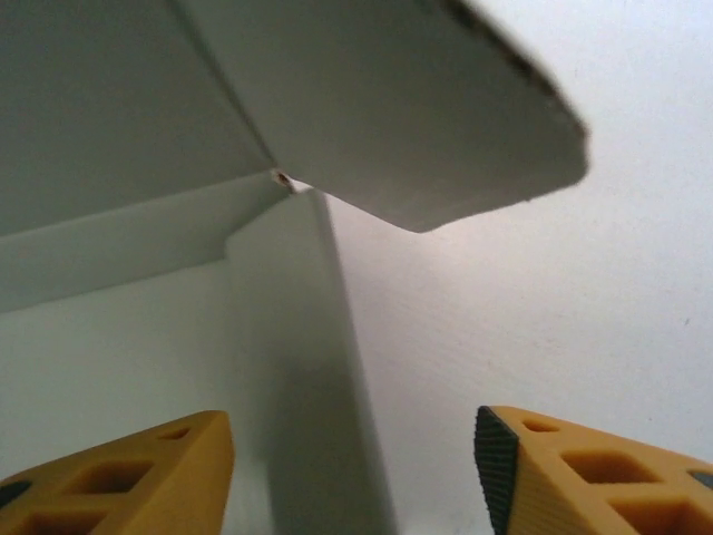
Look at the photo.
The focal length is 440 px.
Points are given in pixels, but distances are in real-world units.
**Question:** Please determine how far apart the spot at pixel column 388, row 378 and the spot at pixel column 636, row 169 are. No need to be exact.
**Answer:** 114 millimeters.

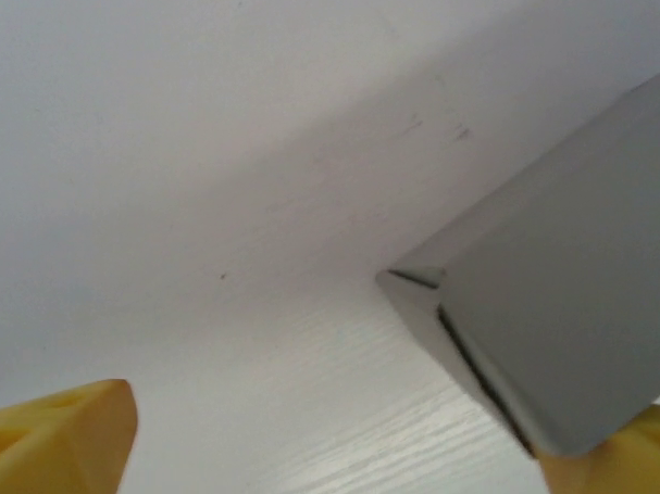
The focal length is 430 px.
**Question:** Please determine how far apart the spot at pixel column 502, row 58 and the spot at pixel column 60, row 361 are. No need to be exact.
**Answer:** 245 millimeters.

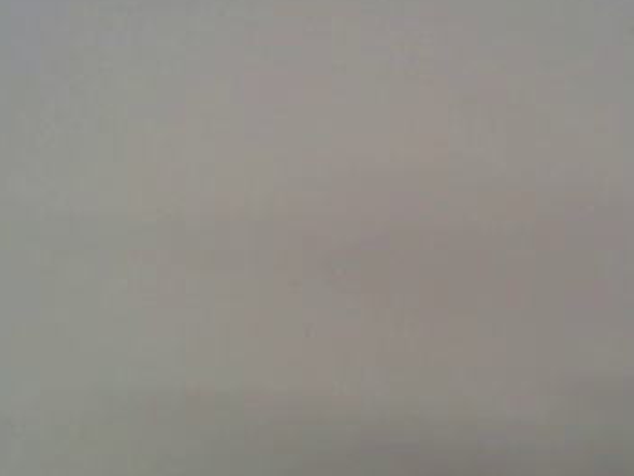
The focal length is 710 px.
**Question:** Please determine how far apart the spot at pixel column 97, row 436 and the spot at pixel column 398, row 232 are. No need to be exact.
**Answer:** 101 millimeters.

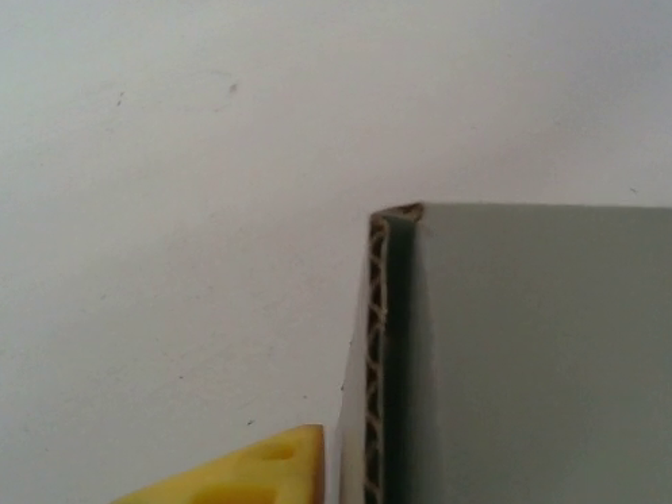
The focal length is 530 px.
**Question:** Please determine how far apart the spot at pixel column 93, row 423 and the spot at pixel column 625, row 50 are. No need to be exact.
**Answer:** 226 millimeters.

